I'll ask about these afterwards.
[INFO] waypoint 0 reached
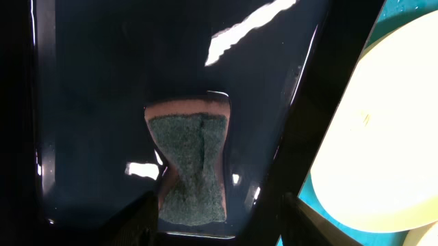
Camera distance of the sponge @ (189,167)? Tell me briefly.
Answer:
Maybe 14.8 centimeters.
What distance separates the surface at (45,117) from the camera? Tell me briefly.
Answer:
Its depth is about 14.8 centimeters.
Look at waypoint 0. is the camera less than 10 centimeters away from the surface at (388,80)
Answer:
no
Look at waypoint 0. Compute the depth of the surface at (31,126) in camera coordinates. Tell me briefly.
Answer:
Roughly 14.6 centimeters.
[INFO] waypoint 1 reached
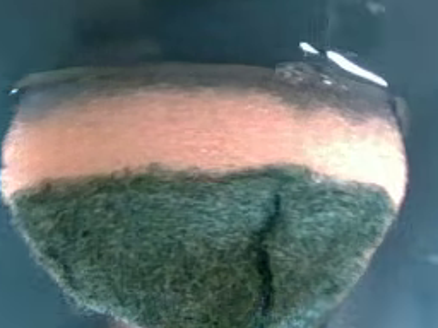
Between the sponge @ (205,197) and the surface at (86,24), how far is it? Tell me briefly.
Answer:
Best guess: 3.3 centimeters.
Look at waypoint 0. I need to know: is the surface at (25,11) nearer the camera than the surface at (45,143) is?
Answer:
yes
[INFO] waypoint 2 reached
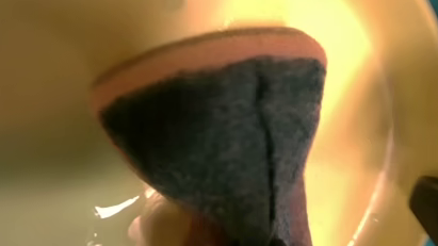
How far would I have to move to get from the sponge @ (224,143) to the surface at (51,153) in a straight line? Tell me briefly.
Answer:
They're about 4.7 centimeters apart.
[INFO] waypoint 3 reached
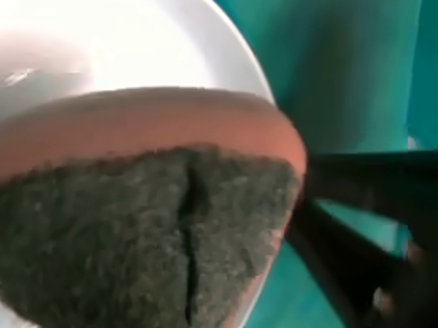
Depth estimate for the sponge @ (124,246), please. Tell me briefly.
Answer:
Somewhere near 9.0 centimeters.
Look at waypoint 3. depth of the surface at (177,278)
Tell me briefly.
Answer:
It's 9.1 centimeters away.
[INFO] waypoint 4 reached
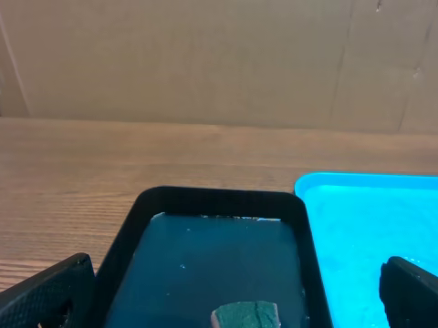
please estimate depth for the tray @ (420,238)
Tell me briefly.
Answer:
The depth is 32.3 centimeters.
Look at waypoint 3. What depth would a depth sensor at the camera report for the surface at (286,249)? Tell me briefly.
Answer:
Roughly 23.8 centimeters from the viewpoint.
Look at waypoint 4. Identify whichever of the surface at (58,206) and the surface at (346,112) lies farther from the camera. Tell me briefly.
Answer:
The surface at (346,112), it's more distant.
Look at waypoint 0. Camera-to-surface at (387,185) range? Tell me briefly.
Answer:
Maybe 20.4 centimeters.
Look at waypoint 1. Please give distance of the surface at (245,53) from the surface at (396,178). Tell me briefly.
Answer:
Approximately 2.9 centimeters.
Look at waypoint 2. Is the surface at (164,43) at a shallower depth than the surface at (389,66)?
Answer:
yes
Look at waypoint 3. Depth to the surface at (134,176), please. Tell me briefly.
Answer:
Estimated at 9.1 centimeters.
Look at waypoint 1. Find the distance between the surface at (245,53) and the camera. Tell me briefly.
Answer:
8.4 centimeters or so.
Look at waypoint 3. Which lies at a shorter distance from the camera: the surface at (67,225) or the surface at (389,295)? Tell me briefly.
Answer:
The surface at (67,225), it seems.
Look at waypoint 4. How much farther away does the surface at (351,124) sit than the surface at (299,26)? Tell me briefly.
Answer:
About 7.8 centimeters further away.
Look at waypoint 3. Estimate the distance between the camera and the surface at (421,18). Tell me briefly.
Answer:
That's 23.6 centimeters.
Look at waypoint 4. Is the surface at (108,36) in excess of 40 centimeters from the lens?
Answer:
yes
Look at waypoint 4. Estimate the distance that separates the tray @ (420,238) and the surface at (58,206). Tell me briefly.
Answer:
The distance is about 43.9 centimeters.
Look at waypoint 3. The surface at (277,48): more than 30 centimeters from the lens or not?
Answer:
no
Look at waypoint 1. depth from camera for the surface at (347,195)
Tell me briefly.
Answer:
I'd estimate 7.2 centimeters.
